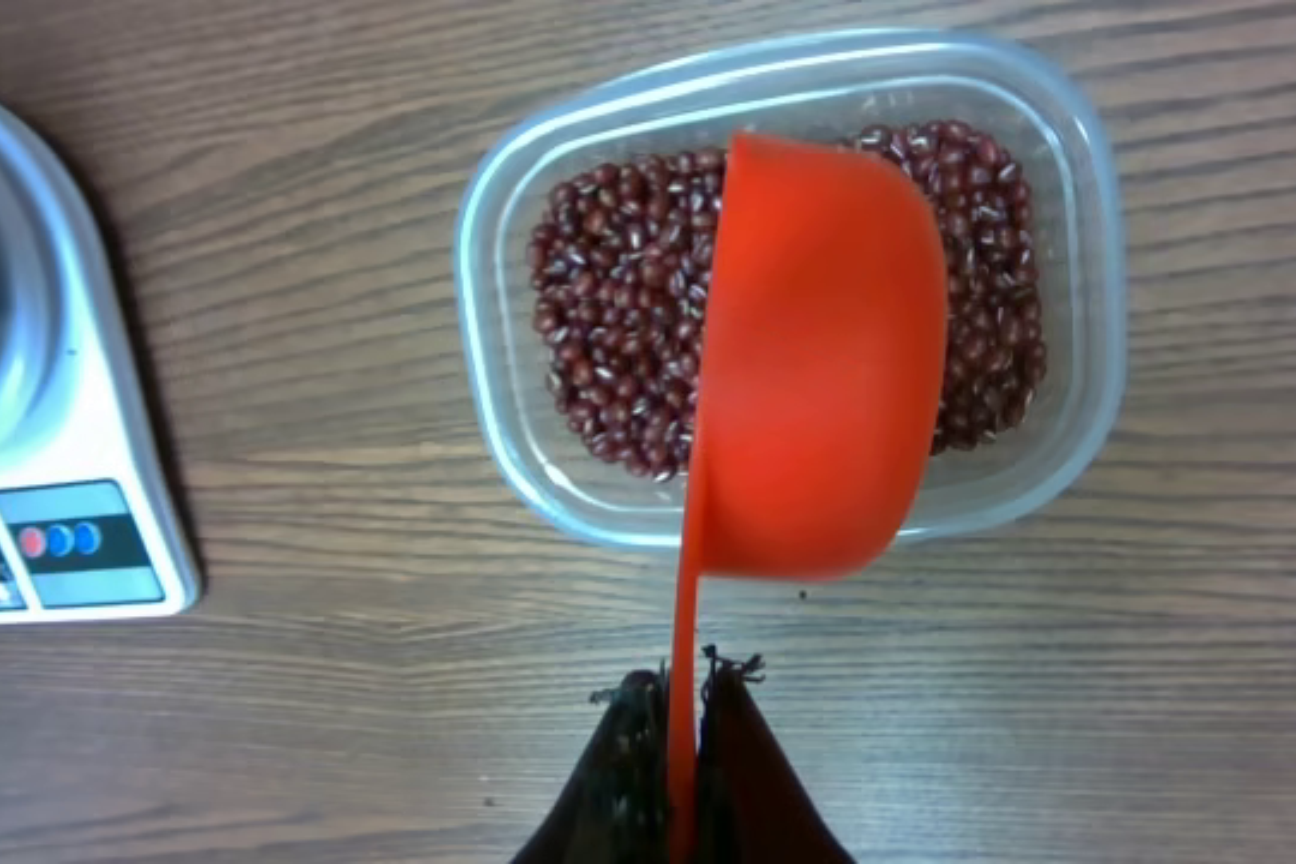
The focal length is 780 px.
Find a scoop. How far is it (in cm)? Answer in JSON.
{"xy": [829, 301], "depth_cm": 8.4}
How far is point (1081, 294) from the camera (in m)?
0.176
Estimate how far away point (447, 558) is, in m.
0.301
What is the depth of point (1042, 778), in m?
0.268
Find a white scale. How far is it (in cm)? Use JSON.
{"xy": [66, 550], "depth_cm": 31.7}
